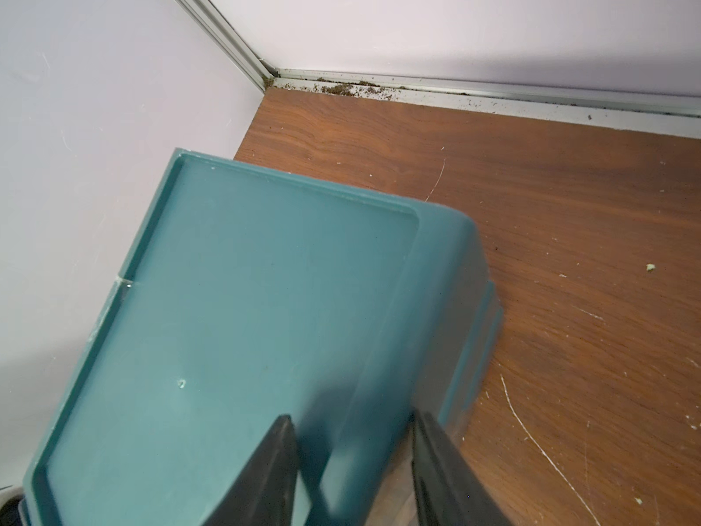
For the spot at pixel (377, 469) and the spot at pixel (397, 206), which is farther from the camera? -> The spot at pixel (397, 206)
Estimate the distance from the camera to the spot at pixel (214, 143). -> ~56.9 centimetres
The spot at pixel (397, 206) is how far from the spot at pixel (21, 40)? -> ~54.7 centimetres
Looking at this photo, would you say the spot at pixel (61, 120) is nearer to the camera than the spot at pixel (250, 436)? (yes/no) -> No
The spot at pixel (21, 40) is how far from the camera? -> ~34.6 centimetres
